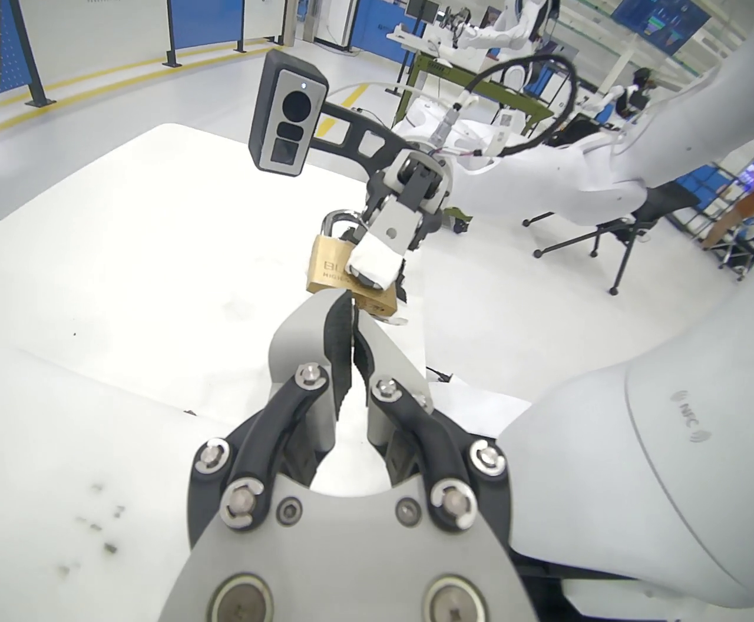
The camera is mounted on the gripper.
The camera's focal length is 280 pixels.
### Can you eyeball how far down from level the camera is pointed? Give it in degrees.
approx. 46 deg

